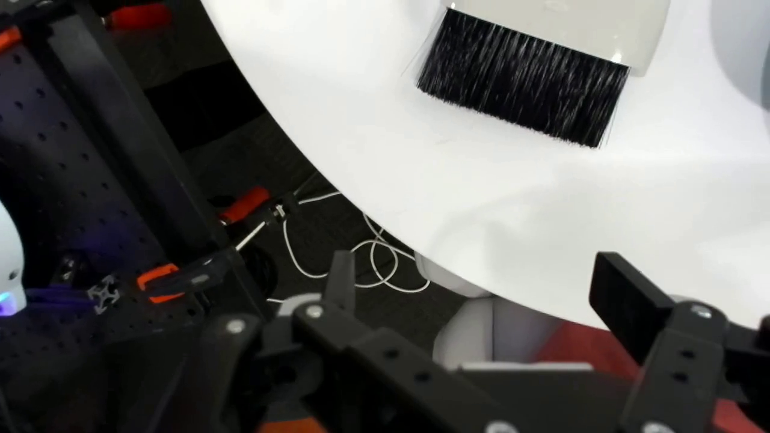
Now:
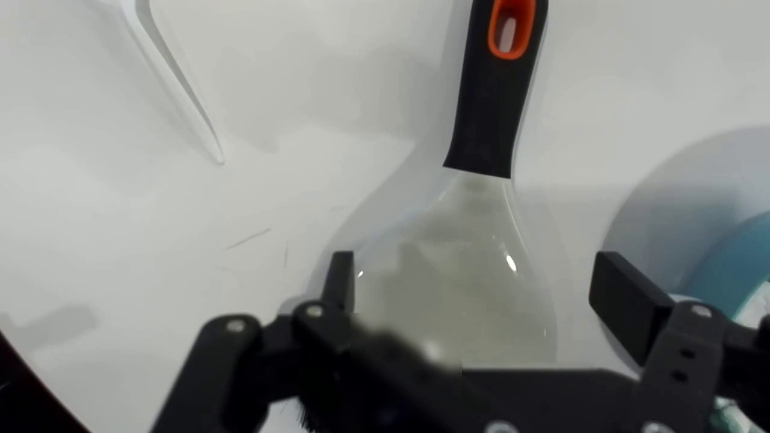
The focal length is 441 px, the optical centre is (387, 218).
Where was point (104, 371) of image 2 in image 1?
[263, 33]
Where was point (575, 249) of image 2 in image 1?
out of view
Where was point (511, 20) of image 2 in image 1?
out of view
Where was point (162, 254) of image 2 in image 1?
out of view
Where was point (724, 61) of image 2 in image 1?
out of view
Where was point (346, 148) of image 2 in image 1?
out of view
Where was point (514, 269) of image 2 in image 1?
out of view
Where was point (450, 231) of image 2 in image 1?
out of view
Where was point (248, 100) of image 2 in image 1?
out of view
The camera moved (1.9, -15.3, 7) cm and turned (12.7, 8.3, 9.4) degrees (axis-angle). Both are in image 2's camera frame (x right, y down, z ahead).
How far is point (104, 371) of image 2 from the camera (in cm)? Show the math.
In image 1: (263, 33)
Lens distortion: small
With the camera's turn undone = (263, 33) rotated by (-12.7, -8.3, -9.4) degrees = (180, 160)
Disparity in y = 160 − 371 = -211 px
Pixels from centre = 160 − 218 = -58 px
Depth = (focal length × move down − pixels from centre × move ahead) / disparity = (441 × (-15.3) − (-58) × 7) / (-211) = (-6747.3 − (-406)) / (-211) = -6341.3 / (-211) = 30.1 cm
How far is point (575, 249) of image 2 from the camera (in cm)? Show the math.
In image 1: out of view, so can't triangulate
Depth by eye ≈ 27.4 cm
